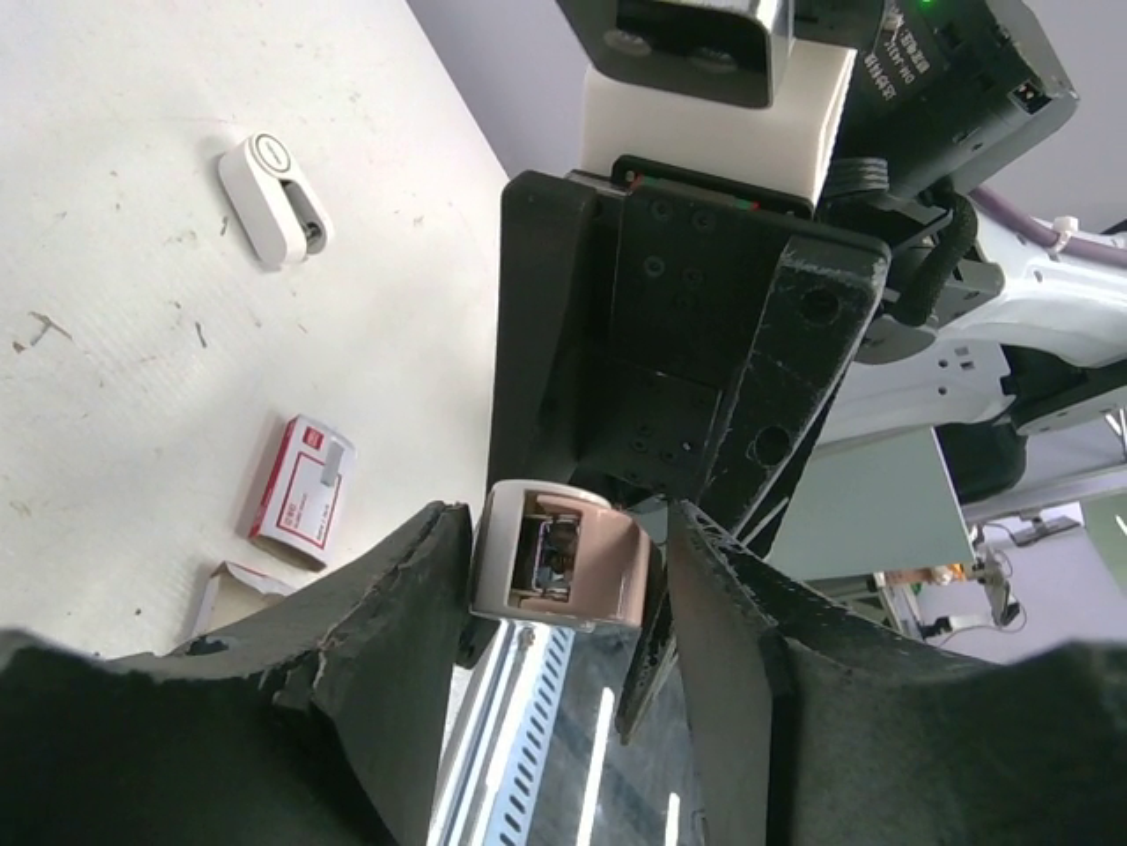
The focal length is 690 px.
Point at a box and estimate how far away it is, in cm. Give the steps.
Location: (303, 501)
Endpoints: (285, 559), (331, 430)
Span in pixels = √((331 − 285)² + (559 − 430)²) = 137 px
Real span ≈ 6.8 cm
Depth = focal length × real span ÷ span in pixels = 690 × 6.8 ÷ 137 = 34.2 cm
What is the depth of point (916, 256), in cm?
25.3
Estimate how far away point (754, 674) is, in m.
0.076
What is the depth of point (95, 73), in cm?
31.3
